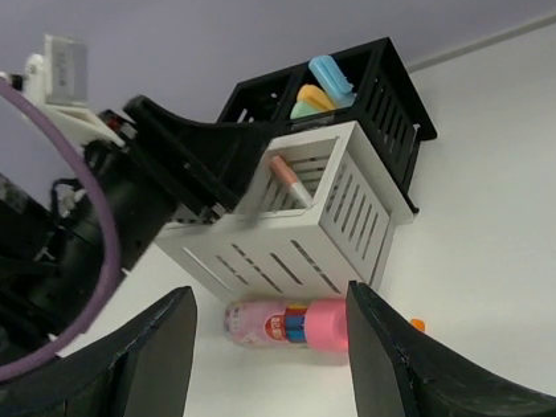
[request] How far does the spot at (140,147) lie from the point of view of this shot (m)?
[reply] 0.337 meters
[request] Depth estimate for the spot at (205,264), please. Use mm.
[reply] 484 millimeters
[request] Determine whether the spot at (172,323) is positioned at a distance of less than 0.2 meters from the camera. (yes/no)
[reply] yes
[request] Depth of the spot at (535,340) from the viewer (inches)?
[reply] 14.2 inches
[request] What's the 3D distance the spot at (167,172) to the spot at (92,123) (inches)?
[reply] 2.2 inches
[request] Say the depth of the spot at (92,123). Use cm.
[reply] 32.4 centimeters
